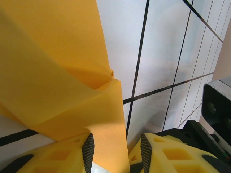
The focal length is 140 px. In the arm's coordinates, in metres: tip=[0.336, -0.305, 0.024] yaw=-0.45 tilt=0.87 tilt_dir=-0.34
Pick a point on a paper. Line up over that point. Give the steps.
Paper: at (54, 72)
Where the gripper would land: (106, 132)
Error right in the picture ≈ -0.028 m
Error up in the picture ≈ 0.050 m
Picture right, in the arm's axes = (cos(yaw), sin(yaw)) = (cos(-0.45), sin(-0.45)) = (0.900, -0.435)
Picture up, in the arm's axes = (-sin(yaw), cos(yaw)) = (0.435, 0.900)
Move = error right * picture right + error up * picture up = -0.028 * (0.900, -0.435) + 0.050 * (0.435, 0.900) = (-0.003, 0.057) m
Target = tip + move = (0.336, -0.305) + (-0.003, 0.057) = (0.333, -0.248) m
Distance to move = sqrt((-0.003)^2 + 0.057^2) = 0.057 m
Lined up before moving (within 0.02 m)? 0.057 >= 0.02, so no
